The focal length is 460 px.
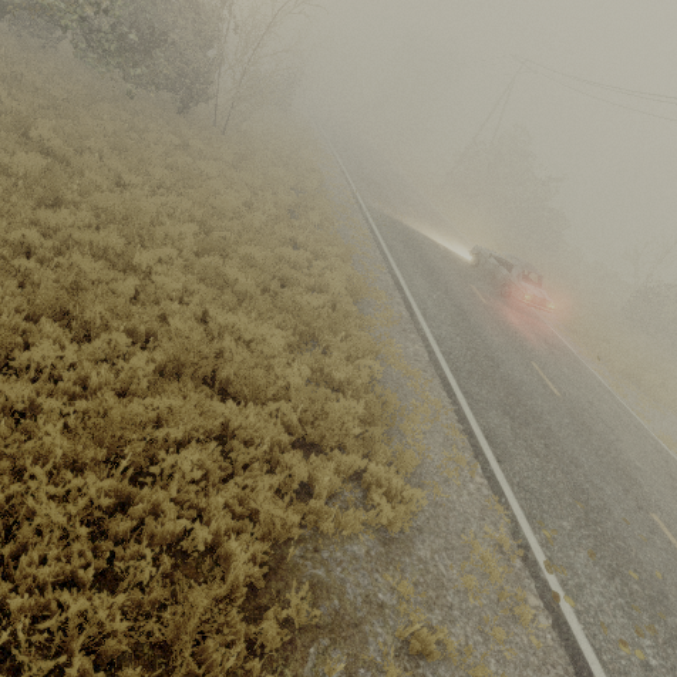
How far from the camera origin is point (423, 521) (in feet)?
22.2

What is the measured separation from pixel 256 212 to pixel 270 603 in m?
11.5

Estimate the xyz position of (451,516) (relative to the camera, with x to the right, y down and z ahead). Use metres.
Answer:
(1.68, 2.64, 7.11)

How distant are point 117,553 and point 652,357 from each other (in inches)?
951

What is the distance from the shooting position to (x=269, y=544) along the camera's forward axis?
5.20 meters

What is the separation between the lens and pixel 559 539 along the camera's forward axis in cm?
757

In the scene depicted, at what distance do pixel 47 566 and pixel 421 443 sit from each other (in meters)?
5.85

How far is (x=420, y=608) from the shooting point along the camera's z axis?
5605mm

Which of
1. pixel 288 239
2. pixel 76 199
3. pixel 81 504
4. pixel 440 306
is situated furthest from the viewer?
pixel 440 306

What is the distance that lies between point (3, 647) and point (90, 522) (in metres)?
1.20

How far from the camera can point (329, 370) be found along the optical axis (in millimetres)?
8387

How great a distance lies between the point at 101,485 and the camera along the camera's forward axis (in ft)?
14.6

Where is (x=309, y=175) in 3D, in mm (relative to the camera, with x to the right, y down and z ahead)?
(-1365, -7561, 20470)

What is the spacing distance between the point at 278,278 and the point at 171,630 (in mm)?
7515

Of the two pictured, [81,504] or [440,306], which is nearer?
[81,504]

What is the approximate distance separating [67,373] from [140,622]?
3.18m

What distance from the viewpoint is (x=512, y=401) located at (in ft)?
35.6

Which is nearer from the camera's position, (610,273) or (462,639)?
(462,639)

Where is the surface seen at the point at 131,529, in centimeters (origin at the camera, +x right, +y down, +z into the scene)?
(-217, 198, 481)

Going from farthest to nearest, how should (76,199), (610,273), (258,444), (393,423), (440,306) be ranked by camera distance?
(610,273), (440,306), (76,199), (393,423), (258,444)

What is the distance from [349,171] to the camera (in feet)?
90.4

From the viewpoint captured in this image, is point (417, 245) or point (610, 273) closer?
point (417, 245)
